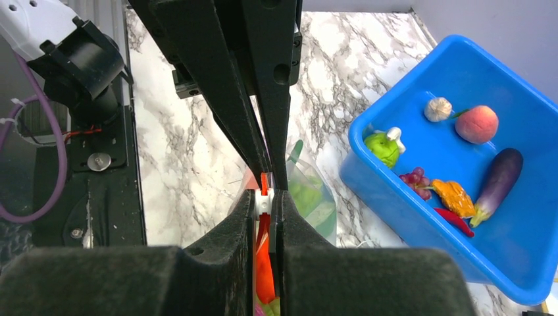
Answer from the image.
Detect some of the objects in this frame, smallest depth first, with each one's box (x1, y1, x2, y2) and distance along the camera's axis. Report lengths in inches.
1. blue plastic bin: [340, 36, 558, 305]; 15.9 in
2. green toy vegetable: [364, 127, 405, 169]; 17.7 in
3. purple grape bunch: [399, 167, 432, 201]; 18.5 in
4. red chili pepper: [434, 207, 474, 238]; 18.7 in
5. purple eggplant: [470, 148, 523, 228]; 20.5 in
6. peach: [455, 105, 499, 144]; 21.2 in
7. garlic bulb: [424, 97, 452, 122]; 22.1 in

